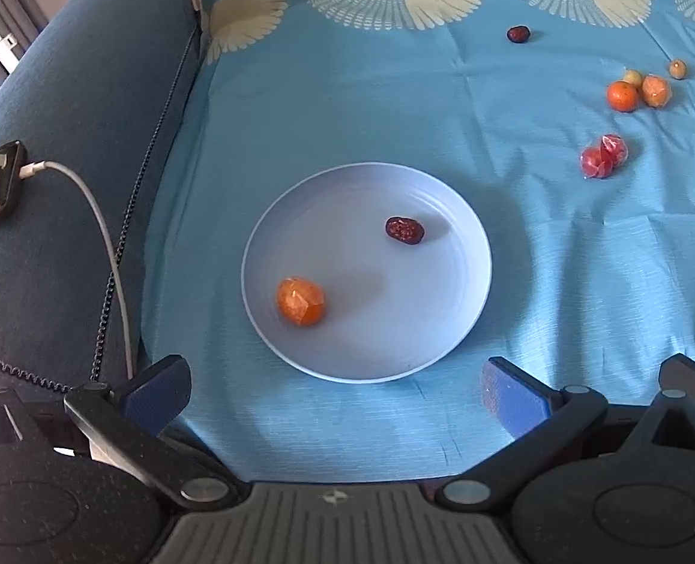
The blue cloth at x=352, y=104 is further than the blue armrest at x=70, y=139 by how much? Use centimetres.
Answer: 14.4
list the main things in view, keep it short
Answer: round plate, orange fruits, dark red dates, wrapped pink-red items, blue cloth, cable, gripper
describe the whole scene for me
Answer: A round pale plate sits on a blue cloth with an orange wrapped fruit and a wrinkled dark red date on it. More small orange, tan and red items are scattered on the cloth at the upper right, and a dark blue padded surface with a pale cable runs along the left. An open two-jaw gripper is visible along the bottom.
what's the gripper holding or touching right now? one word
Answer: nothing
